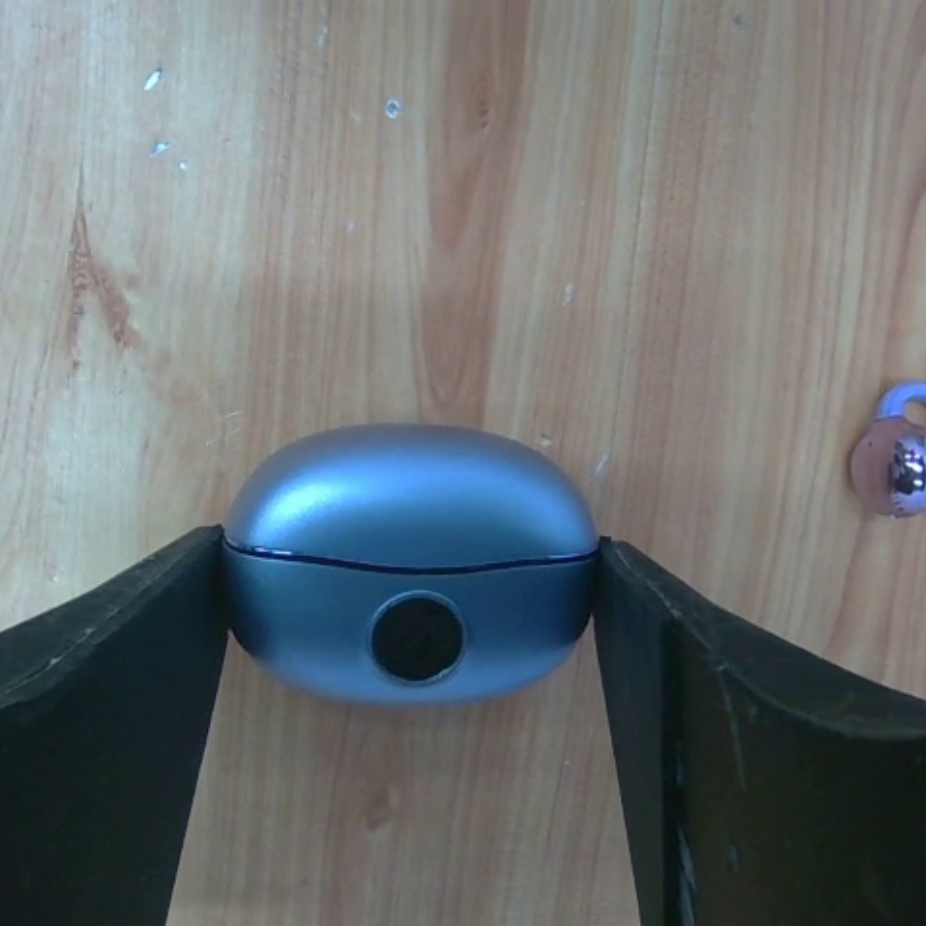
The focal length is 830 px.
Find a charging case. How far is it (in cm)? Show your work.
Location: (408, 529)
Edge pixels: (224, 564), (593, 564)
Size in the image = 593 - 224 = 369 px
True size ≈ 6.0 cm
Depth = focal length × true size / size in the image = 830 × 6.0 / 369 = 13.5 cm
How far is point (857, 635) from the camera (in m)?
0.173
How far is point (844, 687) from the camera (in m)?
0.081
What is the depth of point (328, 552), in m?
0.128
